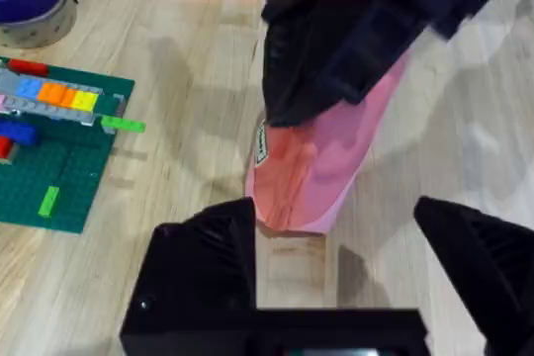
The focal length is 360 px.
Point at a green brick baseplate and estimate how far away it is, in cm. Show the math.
Position in the image: (51, 194)
Opposite edges: (43, 216), (54, 187)
Apparent span = √((54 − 43)² + (216 − 187)²) = 31 px
Physical span ≈ 2.4 cm
Depth = focal length × physical span ÷ apparent span = 360 × 2.4 ÷ 31 = 27.9 cm
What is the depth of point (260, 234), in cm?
30.6
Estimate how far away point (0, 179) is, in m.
0.29
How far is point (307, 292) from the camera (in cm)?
29.1
